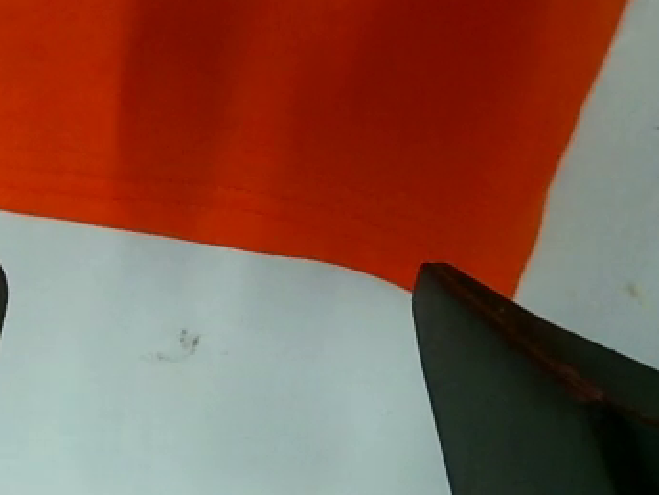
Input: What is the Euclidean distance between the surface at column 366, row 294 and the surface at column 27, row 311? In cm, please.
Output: 10.6 cm
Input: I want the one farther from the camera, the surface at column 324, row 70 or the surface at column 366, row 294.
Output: the surface at column 366, row 294
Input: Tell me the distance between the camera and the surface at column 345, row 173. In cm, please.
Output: 19.5 cm
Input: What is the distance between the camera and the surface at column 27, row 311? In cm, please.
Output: 22.9 cm
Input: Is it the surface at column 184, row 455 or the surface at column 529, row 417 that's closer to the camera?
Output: the surface at column 529, row 417
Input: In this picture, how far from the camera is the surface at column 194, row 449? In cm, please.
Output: 25.8 cm
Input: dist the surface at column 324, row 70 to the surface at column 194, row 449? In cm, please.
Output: 14.4 cm
